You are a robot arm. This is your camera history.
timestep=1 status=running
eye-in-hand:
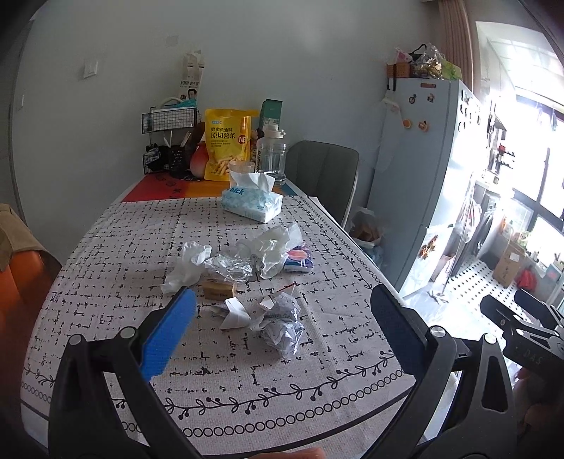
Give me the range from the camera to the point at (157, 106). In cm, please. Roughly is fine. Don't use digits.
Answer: Seventy-nine centimetres.
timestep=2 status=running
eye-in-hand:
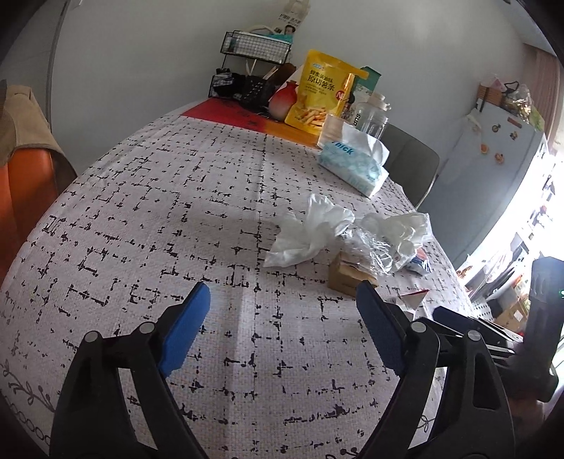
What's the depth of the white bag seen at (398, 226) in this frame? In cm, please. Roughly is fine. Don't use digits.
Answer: Twenty-five centimetres.
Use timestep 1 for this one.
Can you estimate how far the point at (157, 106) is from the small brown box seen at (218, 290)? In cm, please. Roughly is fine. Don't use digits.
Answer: Ninety-six centimetres.
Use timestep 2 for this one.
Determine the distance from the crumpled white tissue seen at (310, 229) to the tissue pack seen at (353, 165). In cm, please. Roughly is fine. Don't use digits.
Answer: Twenty-seven centimetres.
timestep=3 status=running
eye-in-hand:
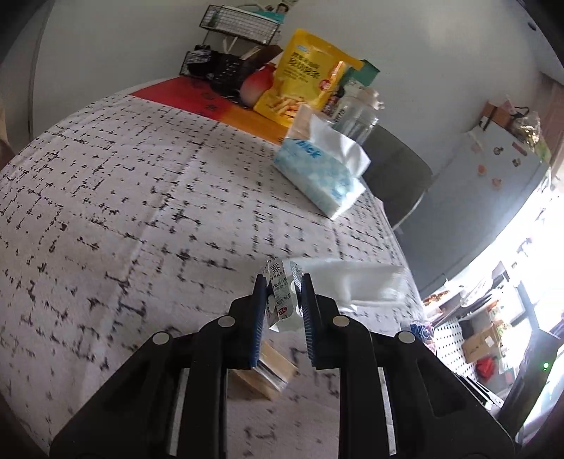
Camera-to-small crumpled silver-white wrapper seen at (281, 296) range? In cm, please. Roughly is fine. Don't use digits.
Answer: Eleven centimetres.
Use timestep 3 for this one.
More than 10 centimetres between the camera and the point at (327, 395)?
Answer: Yes.
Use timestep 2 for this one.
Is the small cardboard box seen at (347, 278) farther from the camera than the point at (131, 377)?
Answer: Yes.
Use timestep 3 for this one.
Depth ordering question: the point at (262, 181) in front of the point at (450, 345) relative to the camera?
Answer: Yes.
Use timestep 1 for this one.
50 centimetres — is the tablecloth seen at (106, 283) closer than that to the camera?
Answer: Yes.
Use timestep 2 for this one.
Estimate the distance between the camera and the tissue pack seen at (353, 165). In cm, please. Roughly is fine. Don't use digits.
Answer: Forty-two centimetres.
